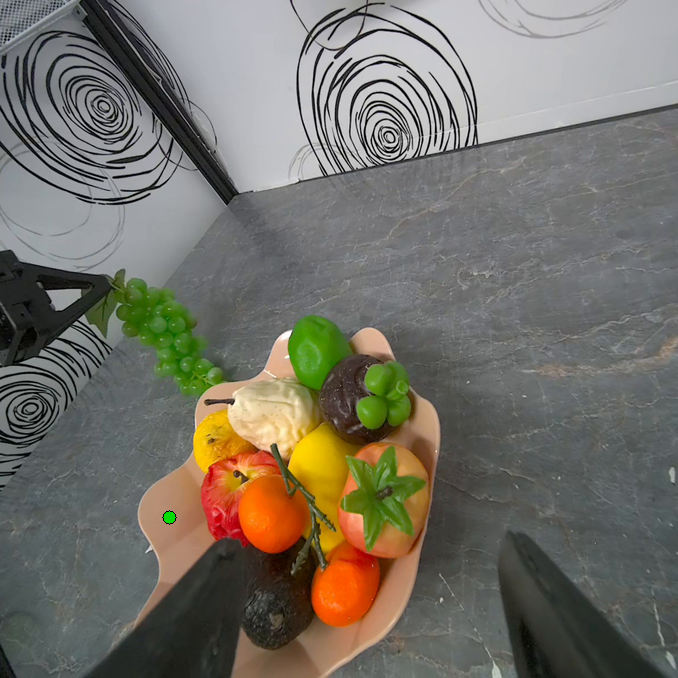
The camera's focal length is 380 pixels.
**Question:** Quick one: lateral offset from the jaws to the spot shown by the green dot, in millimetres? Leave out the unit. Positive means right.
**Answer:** -161

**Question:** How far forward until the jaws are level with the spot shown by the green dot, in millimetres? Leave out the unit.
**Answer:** 155

